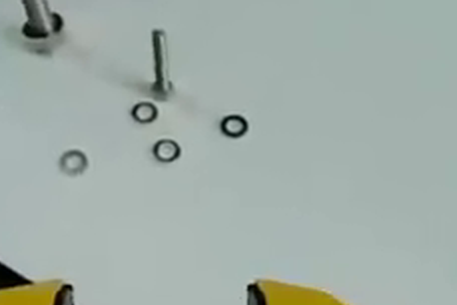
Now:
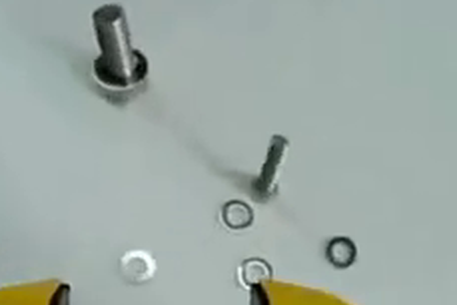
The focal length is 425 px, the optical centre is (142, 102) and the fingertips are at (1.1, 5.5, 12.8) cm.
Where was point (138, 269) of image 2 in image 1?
[74, 165]
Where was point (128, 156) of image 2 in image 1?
[55, 87]
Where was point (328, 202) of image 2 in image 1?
[220, 90]
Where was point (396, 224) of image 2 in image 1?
[287, 102]
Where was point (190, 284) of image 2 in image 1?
[117, 168]
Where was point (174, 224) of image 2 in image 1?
[96, 128]
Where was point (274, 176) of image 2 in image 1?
[165, 71]
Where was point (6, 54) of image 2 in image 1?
out of view
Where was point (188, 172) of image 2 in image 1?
[103, 90]
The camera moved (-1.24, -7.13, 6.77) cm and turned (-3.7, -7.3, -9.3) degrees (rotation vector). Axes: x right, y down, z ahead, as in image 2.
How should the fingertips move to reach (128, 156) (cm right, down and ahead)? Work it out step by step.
Same point in image 1: (55, 87)
Lens distortion: small
With the camera's turn undone = (55, 87) rotated by (3.7, 7.3, 9.3) degrees = (115, 51)
Parallax in y = 51 - 156 = -105 px
Pixels from centre = 51 - 102 = -51 px
Depth = (focal length * move down - pixels from centre * move ahead) / parallax = (425 * (-7.13) - (-51) * 6.77) / (-105) = (-3030.25 - (-345.27)) / (-105) = -2684.98 / (-105) = 25.6 cm
Right of the camera = (x - centre x) * depth / focal length = (128 - 142) * 25.6 / 425 = -0.8 cm
Down from the camera = (y - centre y) * depth / focal length = (156 - 102) * 25.6 / 425 = 3.3 cm
Offset = (right, down, depth) - fingertips = (-0.8, 3.3, 25.6) - (1.1, 5.5, 12.8) = (-1.9, -2.2, 12.8) cm
Would the fingertips close on that exact spot? no
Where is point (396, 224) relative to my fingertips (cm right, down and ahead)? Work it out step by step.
Same point in image 1: (287, 102)
Lens distortion: too large to triangulate
Depth by eye ≈ 20.7 cm
Right of the camera ≈ 14.7 cm
Down from the camera ≈ 7.1 cm
Offset = (right, down, depth) - fingertips = (14.7, 7.1, 20.7) - (1.1, 5.5, 12.8) = (13.6, 1.6, 7.9) cm
Would the fingertips close on that exact spot? no
